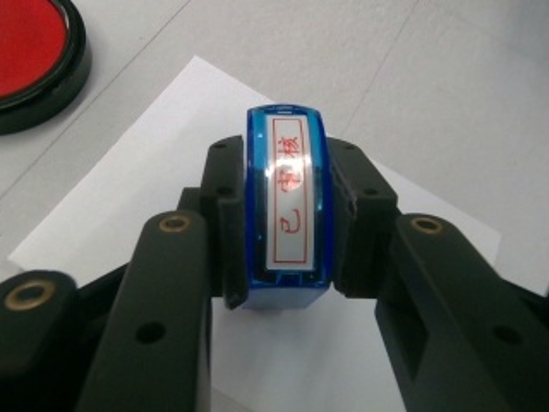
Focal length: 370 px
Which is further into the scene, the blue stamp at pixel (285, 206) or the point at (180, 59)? point at (180, 59)
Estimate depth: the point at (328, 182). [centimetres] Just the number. 9.7
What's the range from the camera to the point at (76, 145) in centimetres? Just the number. 13.4
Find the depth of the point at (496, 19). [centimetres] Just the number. 20.6
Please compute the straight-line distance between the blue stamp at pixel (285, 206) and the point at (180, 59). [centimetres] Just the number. 9.8
